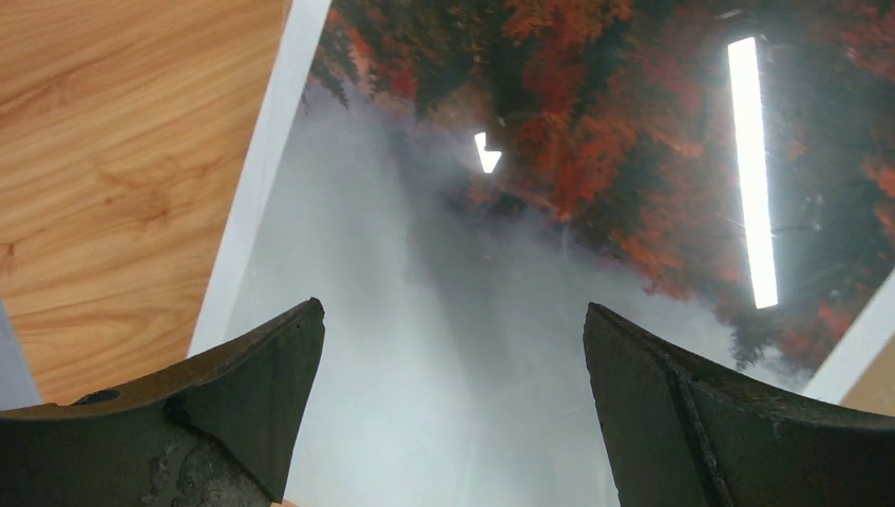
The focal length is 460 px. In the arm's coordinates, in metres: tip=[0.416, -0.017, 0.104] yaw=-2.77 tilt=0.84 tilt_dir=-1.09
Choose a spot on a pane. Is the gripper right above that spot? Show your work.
Pane: at (455, 243)
Where the gripper would land: (468, 286)
Error right in the picture ≈ -0.007 m
Error up in the picture ≈ 0.021 m
Picture right, in the arm's axes = (cos(yaw), sin(yaw)) = (cos(-2.77), sin(-2.77)) = (-0.932, -0.363)
Picture up, in the arm's axes = (-sin(yaw), cos(yaw)) = (0.363, -0.932)
Move = error right × picture right + error up × picture up = -0.007 × (-0.932, -0.363) + 0.021 × (0.363, -0.932) = (0.014, -0.017) m
Target = tip + move = (0.416, -0.017) + (0.014, -0.017) = (0.430, -0.034) m
Distance to move = √(0.014² + (-0.017)²) = 0.022 m
Lined up (within 0.02 m)? 0.022 ≥ 0.02, so no
